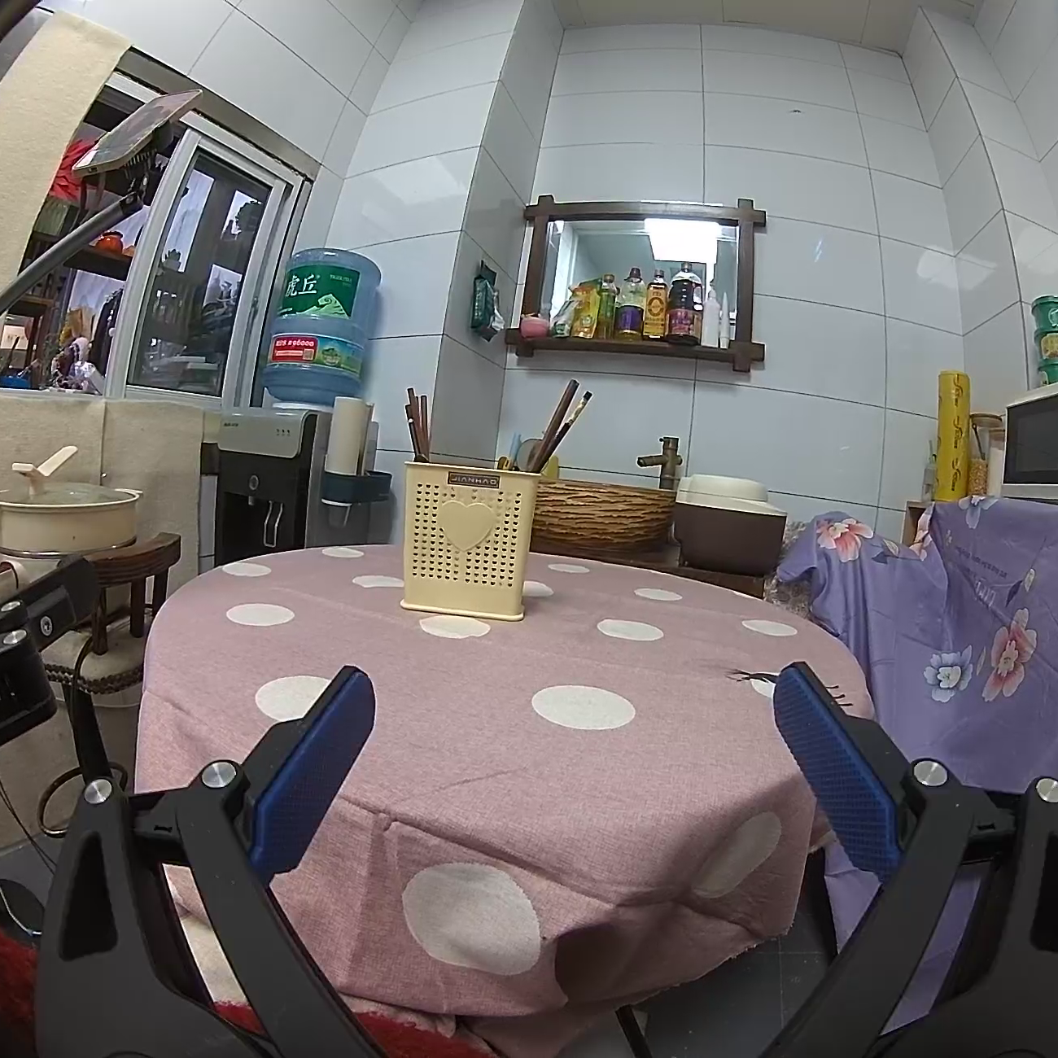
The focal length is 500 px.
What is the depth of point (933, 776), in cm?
6.0
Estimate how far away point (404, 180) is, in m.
1.16
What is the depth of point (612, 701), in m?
0.34
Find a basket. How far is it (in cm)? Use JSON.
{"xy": [465, 516], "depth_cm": 50.3}
